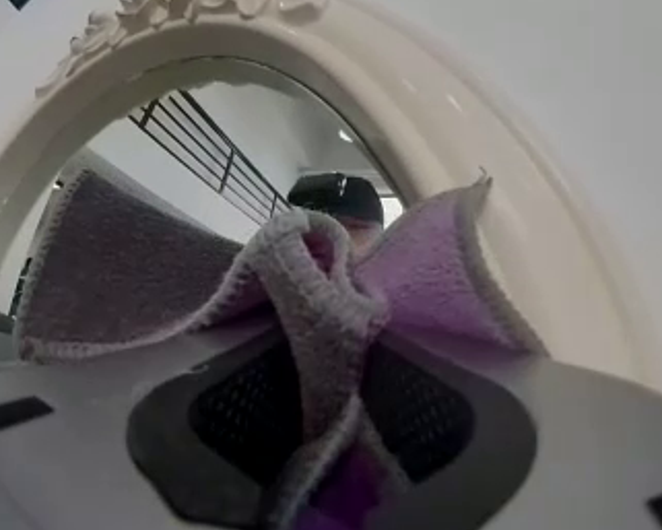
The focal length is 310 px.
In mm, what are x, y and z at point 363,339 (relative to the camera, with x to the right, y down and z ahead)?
(10, 23, 99)

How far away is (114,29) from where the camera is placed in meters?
0.18

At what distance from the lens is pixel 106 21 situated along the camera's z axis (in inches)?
7.16

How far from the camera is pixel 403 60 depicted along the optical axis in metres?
0.10

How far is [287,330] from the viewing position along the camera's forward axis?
0.327ft

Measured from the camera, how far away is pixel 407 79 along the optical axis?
101 millimetres

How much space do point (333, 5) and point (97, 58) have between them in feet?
0.72

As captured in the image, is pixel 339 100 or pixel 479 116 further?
pixel 339 100

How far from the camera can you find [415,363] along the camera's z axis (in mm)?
84

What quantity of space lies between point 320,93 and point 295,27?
0.04 meters

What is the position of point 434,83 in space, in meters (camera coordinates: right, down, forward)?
(0.039, -0.065, 0.097)

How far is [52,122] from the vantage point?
0.22 metres

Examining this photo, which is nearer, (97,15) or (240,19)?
(240,19)

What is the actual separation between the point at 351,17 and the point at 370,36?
19mm

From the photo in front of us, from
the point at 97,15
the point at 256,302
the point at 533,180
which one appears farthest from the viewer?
the point at 97,15

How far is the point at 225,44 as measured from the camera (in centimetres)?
16.7

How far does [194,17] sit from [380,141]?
17.4 centimetres

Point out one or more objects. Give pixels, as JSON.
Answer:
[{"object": "cloth", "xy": [310, 279]}]
